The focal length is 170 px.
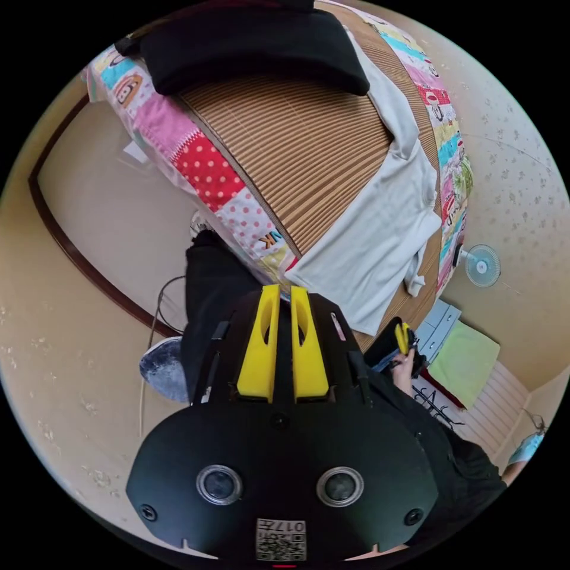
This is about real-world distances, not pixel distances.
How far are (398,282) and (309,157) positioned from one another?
509 mm

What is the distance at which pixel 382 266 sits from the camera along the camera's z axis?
45.4 cm

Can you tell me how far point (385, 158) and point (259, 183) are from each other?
0.30 metres

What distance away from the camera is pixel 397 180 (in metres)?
0.32

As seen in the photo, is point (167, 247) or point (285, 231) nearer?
point (285, 231)

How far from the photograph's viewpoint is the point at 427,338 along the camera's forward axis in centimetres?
148.3

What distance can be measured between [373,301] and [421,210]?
1.199 feet

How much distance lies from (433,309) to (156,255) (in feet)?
8.89

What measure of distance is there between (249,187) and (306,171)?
0.314 ft

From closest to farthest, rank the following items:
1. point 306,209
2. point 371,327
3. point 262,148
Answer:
point 262,148
point 306,209
point 371,327

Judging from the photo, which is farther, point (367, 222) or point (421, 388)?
point (421, 388)

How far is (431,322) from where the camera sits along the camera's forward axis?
1.53 m

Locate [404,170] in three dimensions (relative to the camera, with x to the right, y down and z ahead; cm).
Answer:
(30.9, -31.7, 30.6)

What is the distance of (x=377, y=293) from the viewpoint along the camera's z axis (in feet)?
1.63

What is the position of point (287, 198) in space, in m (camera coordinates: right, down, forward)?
(0.001, -0.148, 0.245)

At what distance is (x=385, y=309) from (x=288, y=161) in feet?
1.85

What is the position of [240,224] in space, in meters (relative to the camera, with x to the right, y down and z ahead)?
(-0.076, -0.108, 0.254)

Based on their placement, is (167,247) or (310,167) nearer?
(310,167)

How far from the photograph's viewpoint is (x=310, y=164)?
0.23 meters

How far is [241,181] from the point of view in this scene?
210mm

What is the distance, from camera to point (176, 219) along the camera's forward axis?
28.68 inches

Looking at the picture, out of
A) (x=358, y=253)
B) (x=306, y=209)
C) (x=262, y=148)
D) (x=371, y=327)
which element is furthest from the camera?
(x=371, y=327)

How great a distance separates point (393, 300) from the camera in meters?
0.59
